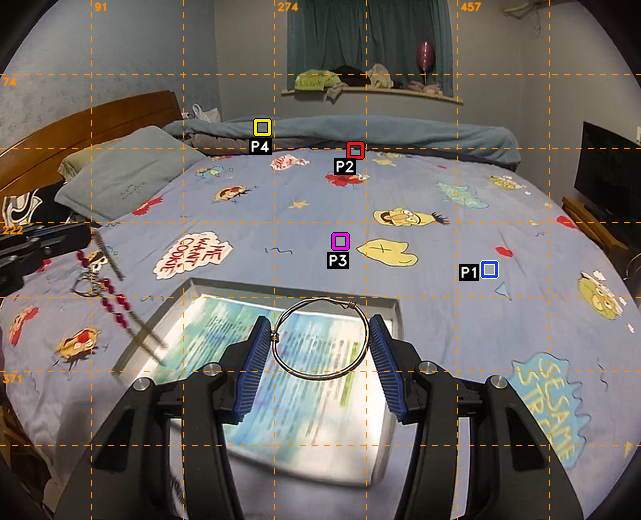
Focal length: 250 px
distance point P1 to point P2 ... 84.6 cm
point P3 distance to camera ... 42.9 cm
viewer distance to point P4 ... 104.8 cm
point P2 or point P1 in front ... point P1
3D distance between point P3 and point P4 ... 93.0 cm
